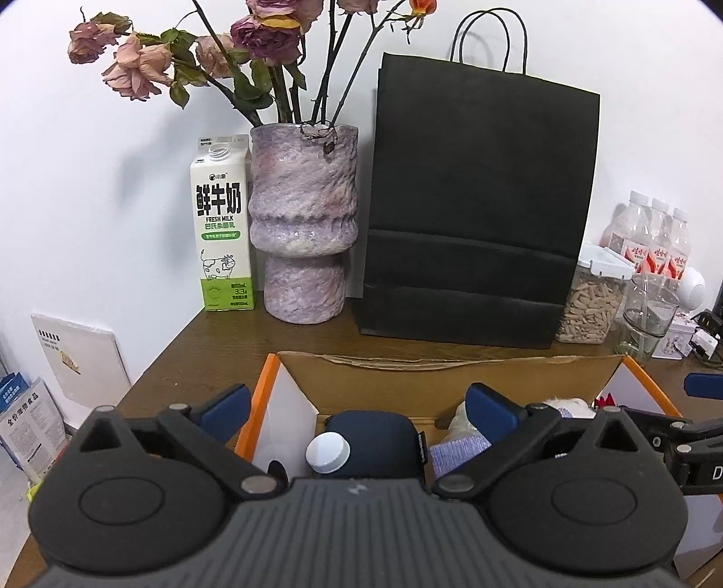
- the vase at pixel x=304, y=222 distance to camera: 13.9 inches
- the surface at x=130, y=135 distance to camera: 17.1 inches
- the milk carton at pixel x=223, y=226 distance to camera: 15.5 inches
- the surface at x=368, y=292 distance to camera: 15.4 inches
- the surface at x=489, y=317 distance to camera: 15.3 inches
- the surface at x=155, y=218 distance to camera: 19.7 inches
